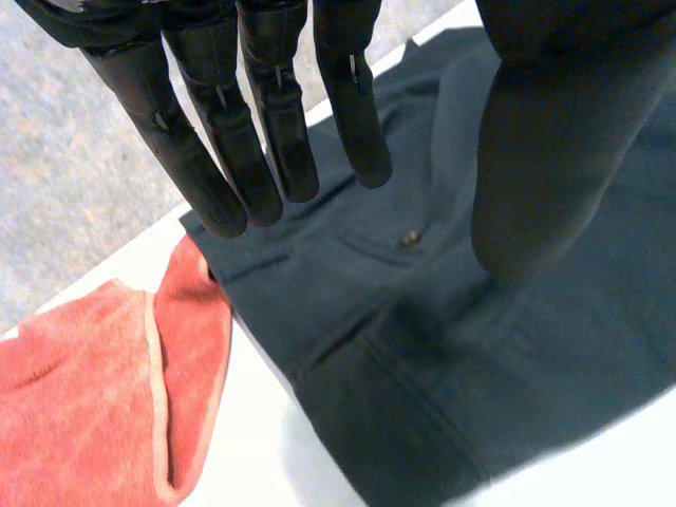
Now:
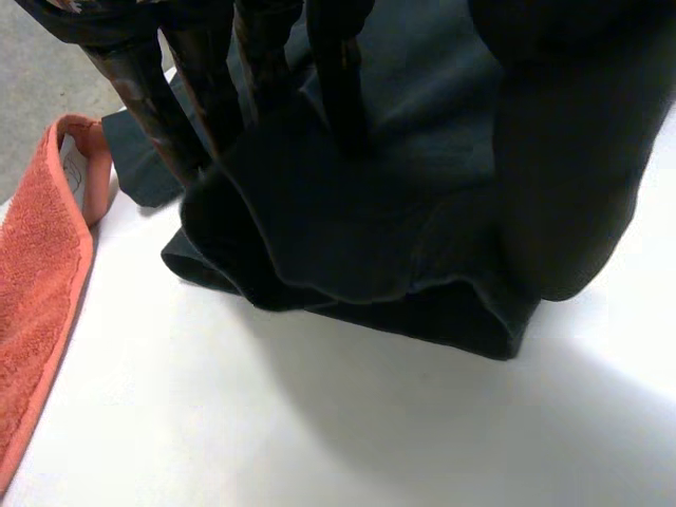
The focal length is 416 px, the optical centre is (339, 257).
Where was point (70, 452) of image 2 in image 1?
[252, 432]
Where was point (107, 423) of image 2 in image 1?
[278, 412]
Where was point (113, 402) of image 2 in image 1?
[280, 399]
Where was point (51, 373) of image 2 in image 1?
[222, 378]
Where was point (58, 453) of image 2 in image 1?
[243, 432]
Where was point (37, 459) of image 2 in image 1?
[227, 436]
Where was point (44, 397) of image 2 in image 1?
[220, 395]
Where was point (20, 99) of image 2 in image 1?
[146, 164]
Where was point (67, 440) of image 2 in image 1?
[248, 424]
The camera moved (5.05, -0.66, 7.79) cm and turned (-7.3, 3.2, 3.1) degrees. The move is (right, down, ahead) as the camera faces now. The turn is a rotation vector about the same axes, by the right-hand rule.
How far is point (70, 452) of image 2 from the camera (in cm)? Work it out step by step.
Match in image 1: (252, 432)
Lens distortion: small
With the camera's turn undone = (252, 432) rotated by (7.3, -3.2, -3.1) degrees = (240, 379)
Disparity in x = 240 − 70 = 170 px
Pixels from centre = 240 − 339 = -99 px
Depth = (focal length × move right − pixels from centre × move ahead) ÷ disparity = (416 × 5.05 − (-99) × 7.79) ÷ 170 = (2100.8 − (-771.21)) ÷ 170 = 2872.01 ÷ 170 = 16.9 cm
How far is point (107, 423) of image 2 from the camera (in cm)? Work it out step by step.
Match in image 1: (278, 412)
Lens distortion: small
With the camera's turn undone = (278, 412) rotated by (7.3, -3.2, -3.1) degrees = (264, 359)
Disparity in x = 264 − 107 = 157 px
Pixels from centre = 264 − 339 = -75 px
Depth = (focal length × move right − pixels from centre × move ahead) ÷ disparity = (416 × 5.05 − (-75) × 7.79) ÷ 157 = (2100.8 − (-584.25)) ÷ 157 = 2685.05 ÷ 157 = 17.1 cm
